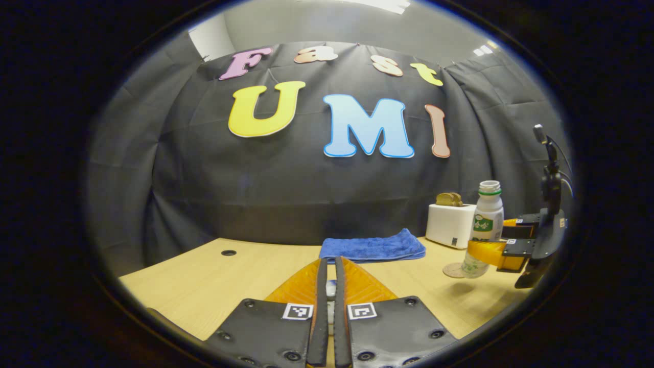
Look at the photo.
whats closer to the camera the surface at [403, 81] or the surface at [348, 257]
Answer:
The surface at [348, 257]
Work out whether the surface at [337, 81] or the surface at [208, 261] is the more distant one.
Answer:
The surface at [337, 81]
Is the surface at [463, 229] nearer than 8 inches to the camera or not?
Answer:
No
camera to the surface at [270, 236] distance pls
Answer:
Approx. 23.7 inches
What is the Euclidean distance between the surface at [348, 257] and the surface at [208, 261]?
Answer:
Approx. 18.1 inches
How far is the surface at [326, 250] from me, looking through this camera?
Answer:
Approx. 20.0 inches
